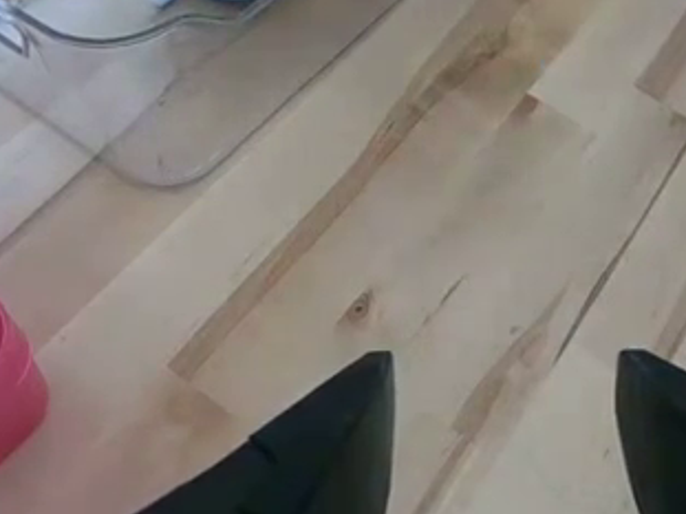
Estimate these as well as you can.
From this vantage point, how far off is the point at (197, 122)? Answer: 36.0 cm
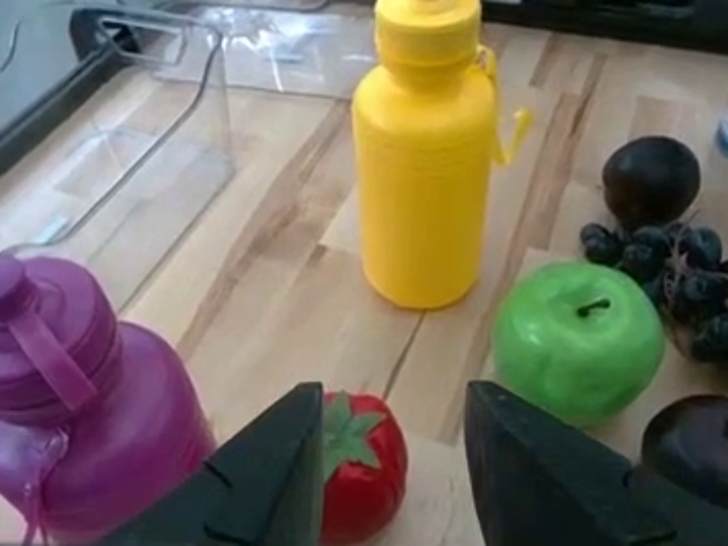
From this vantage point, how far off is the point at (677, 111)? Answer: 53.3 cm
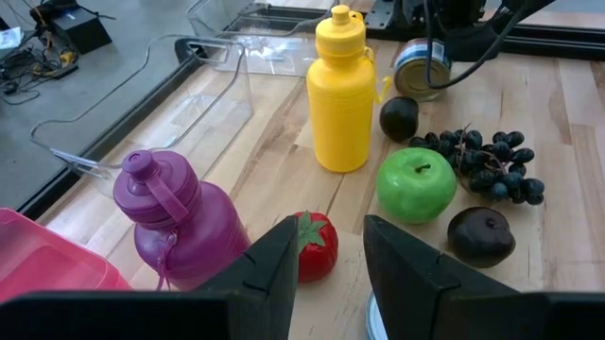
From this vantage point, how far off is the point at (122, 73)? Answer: 241.3 cm
